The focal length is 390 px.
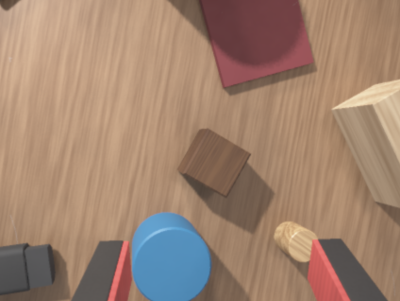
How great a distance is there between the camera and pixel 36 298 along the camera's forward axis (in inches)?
8.50

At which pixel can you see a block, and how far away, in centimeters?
[213,162], 20.3 centimeters

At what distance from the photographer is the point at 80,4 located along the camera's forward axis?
214 millimetres

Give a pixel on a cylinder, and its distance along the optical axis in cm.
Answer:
[170,260], 18.9 cm

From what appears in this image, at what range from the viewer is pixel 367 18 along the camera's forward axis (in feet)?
0.804

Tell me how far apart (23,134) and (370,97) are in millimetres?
195

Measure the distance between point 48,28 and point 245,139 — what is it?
128 millimetres

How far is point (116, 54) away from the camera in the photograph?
0.219 metres

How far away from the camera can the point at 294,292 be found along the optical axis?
24.4cm

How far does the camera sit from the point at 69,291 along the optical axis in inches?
8.62

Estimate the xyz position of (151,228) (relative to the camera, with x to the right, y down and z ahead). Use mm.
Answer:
(-25, 40, 197)

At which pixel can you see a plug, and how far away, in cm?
(11, 269), 20.0 cm

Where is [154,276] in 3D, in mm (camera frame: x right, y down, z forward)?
(-23, 62, 188)

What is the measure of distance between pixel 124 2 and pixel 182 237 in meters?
0.134

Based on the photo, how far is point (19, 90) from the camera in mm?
210

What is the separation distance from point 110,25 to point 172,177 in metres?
0.093

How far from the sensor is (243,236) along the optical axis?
0.775ft

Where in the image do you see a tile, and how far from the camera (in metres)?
[255, 27], 0.227 metres
